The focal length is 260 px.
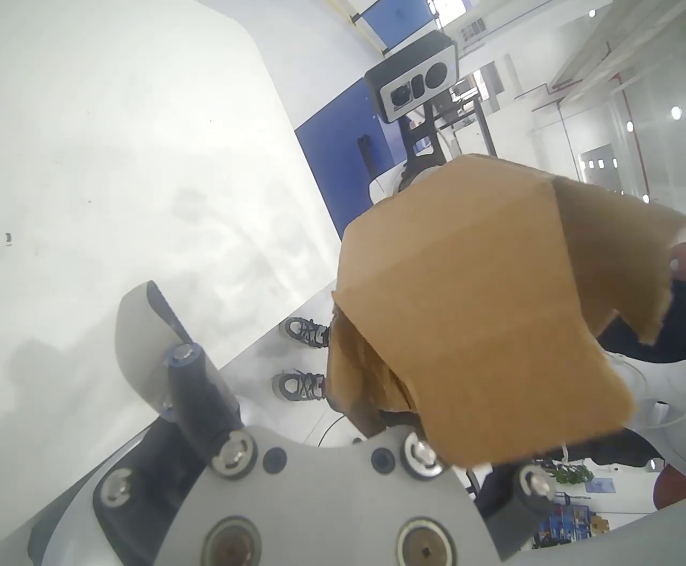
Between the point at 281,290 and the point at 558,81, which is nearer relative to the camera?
the point at 281,290

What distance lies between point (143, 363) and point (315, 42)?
133.60 inches

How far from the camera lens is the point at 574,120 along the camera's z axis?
5079 millimetres

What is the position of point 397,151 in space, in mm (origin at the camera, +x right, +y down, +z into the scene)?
(176, -358, 695)

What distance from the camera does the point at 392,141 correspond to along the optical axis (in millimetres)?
675

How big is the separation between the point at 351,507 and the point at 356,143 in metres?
0.73

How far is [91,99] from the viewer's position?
0.27 meters

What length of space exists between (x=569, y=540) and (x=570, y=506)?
1.874 ft

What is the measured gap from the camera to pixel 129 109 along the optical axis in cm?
30.2

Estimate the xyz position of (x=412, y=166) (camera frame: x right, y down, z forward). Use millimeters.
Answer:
(85, -125, 273)

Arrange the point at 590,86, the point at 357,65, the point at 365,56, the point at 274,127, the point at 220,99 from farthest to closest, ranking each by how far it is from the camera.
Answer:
the point at 590,86, the point at 365,56, the point at 357,65, the point at 274,127, the point at 220,99

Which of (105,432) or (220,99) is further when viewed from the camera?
(220,99)

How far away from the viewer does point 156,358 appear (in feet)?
0.24

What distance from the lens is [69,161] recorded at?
9.54 inches

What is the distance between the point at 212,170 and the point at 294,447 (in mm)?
423

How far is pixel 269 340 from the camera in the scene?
124.6 cm

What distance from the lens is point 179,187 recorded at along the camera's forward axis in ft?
1.10

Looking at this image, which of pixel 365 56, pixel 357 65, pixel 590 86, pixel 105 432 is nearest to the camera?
pixel 105 432

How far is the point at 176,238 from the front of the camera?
0.32 meters

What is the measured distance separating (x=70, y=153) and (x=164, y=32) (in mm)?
280

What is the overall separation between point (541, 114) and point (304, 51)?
6.06m

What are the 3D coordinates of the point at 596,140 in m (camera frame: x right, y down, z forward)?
(5.565, -3.008, 4.928)
